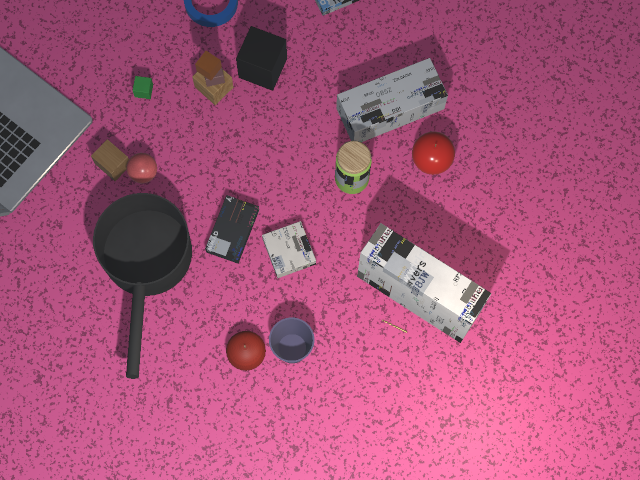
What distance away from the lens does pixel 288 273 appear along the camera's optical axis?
2.343 m

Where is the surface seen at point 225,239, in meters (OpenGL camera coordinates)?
(-0.173, 0.001, -2.339)

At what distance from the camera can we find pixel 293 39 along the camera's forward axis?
2.477m

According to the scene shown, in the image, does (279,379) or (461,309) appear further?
(279,379)

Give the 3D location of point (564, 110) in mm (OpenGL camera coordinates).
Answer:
(466, 247, -2441)

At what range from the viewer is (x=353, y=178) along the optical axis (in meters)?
2.298

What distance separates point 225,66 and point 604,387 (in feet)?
3.047

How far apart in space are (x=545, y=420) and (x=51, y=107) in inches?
42.66

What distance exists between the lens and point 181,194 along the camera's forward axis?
94.12 inches

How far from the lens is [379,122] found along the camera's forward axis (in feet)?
7.728

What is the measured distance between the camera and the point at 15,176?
2385 millimetres

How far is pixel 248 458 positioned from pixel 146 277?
0.379m

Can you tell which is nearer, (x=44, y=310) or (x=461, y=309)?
(x=461, y=309)

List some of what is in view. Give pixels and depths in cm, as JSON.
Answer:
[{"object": "ball", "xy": [141, 167], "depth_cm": 234.6}]

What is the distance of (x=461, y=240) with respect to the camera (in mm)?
2371

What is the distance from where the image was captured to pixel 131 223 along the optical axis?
2371mm

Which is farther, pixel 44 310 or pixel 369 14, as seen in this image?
pixel 369 14

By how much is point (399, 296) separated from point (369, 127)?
12.60 inches
